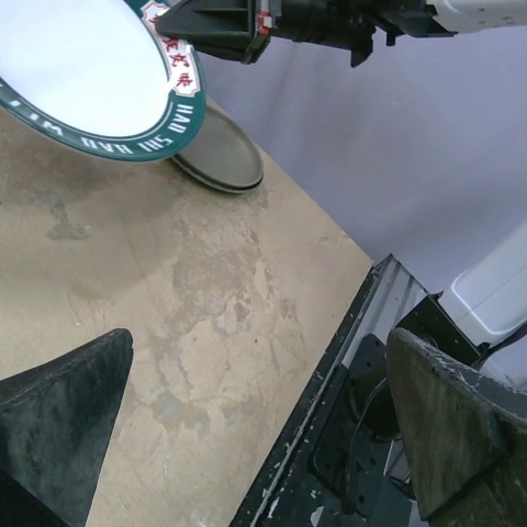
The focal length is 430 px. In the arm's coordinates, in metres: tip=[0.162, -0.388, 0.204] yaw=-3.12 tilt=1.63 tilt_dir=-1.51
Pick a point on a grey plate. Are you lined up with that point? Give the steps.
Grey plate: pixel (222, 156)
Spot straight below the gripper: (92, 496)
Gap right in the picture: about 0.029 m
Gap up in the picture: about 0.388 m
Picture right, in the arm's axes = (cos(yaw), sin(yaw)) = (cos(-3.12), sin(-3.12)) = (-1.000, -0.022)
Picture up, in the arm's axes = (-sin(yaw), cos(yaw)) = (0.022, -1.000)
Move = gap right * picture right + gap up * picture up = 0.029 * (-1.000, -0.022) + 0.388 * (0.022, -1.000) = (-0.020, -0.389) m
Target = tip + move = (0.162, -0.388) + (-0.020, -0.389) = (0.142, -0.777) m
Length of the move = sqrt((-0.020)^2 + (-0.389)^2) = 0.390 m
Lined up (within 0.02 m)? 0.390 >= 0.02, so no
